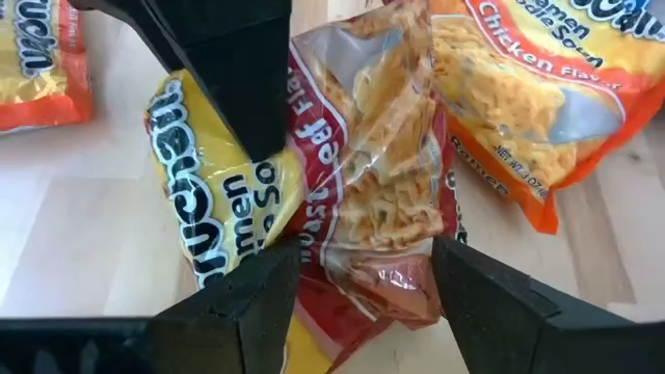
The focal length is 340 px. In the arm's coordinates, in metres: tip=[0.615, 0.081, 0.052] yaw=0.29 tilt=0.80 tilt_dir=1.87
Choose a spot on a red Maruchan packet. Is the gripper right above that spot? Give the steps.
Red Maruchan packet: at (351, 191)
Where the gripper would land: (366, 248)
Offset right in the picture: about -0.005 m
Offset up in the picture: about 0.011 m
Picture right, in the arm's axes = (cos(yaw), sin(yaw)) = (cos(0.29), sin(0.29)) = (0.958, 0.286)
Picture up, in the arm's axes = (-sin(yaw), cos(yaw)) = (-0.286, 0.958)
Move = offset right * picture right + offset up * picture up = -0.005 * (0.958, 0.286) + 0.011 * (-0.286, 0.958) = (-0.008, 0.009) m
New position = tip + move = (0.615, 0.081) + (-0.008, 0.009) = (0.607, 0.090) m
Length of the move = sqrt((-0.008)^2 + 0.009^2) = 0.012 m
Lined up (within 0.02 m)? 0.012 < 0.02, so yes
